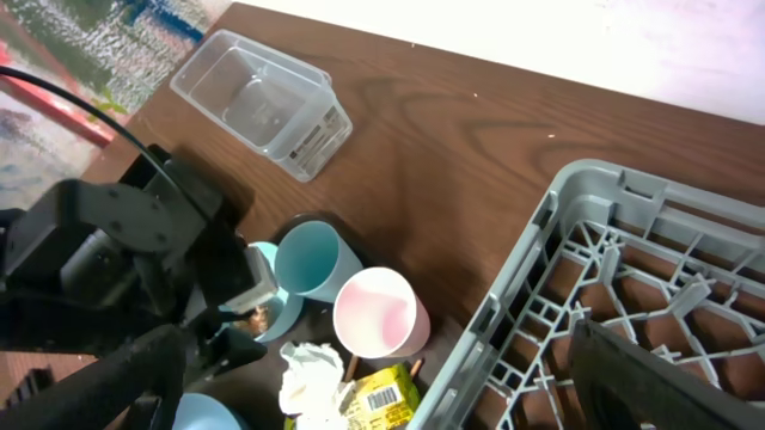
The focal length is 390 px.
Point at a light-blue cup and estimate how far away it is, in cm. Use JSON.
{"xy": [317, 260], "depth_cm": 40.6}
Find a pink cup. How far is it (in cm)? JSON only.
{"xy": [380, 320], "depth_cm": 36.9}
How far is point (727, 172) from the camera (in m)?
0.34
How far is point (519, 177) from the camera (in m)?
0.42
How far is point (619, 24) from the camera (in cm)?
35.7
